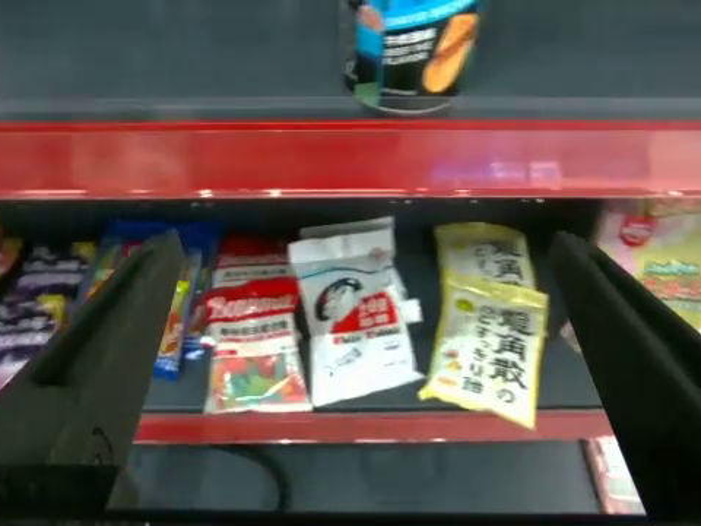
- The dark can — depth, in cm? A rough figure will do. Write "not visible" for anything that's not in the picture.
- 22 cm
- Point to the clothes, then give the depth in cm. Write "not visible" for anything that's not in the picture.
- not visible
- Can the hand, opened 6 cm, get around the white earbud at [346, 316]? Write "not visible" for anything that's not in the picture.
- not visible
